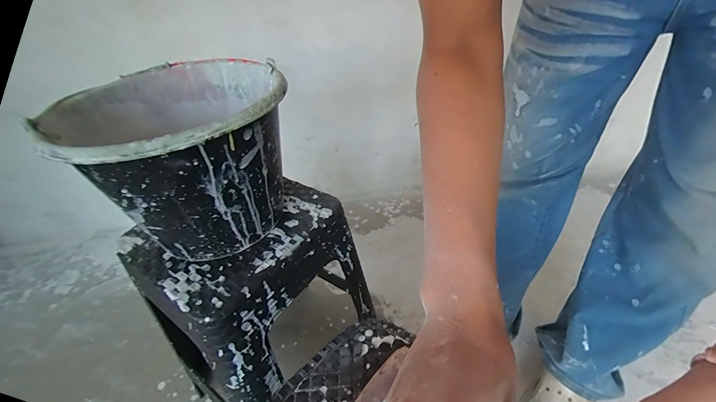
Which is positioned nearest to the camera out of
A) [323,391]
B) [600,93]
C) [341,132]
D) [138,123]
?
[323,391]

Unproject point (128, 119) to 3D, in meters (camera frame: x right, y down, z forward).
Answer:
(-0.340, -0.121, 0.468)

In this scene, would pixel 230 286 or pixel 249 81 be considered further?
pixel 249 81

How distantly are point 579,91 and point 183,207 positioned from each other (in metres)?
0.544

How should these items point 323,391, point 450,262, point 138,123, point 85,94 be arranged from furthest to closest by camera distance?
point 138,123 → point 85,94 → point 323,391 → point 450,262

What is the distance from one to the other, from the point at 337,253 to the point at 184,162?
0.279 meters

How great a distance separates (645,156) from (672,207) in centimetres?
8.0

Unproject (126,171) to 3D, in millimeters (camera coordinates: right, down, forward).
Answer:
(-229, -29, 313)

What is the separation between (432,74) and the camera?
28.3 cm

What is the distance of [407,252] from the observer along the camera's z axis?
1.101m

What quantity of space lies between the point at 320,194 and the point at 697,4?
19.82 inches

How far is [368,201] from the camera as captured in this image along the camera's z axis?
1.203 m

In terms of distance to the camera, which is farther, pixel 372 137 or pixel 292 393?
pixel 372 137

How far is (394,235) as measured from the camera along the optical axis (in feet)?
3.660

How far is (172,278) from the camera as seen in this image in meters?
0.422

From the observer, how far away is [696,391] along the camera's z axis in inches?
5.99

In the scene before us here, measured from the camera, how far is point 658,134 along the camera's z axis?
42.0 centimetres

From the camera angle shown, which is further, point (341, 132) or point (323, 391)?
point (341, 132)

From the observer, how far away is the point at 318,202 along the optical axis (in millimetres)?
520

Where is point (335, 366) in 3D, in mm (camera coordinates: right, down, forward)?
(-23, 168, 320)

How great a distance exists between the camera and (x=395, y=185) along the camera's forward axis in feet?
3.975

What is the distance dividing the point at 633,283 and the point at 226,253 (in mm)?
640

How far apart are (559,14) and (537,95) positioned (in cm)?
10.4
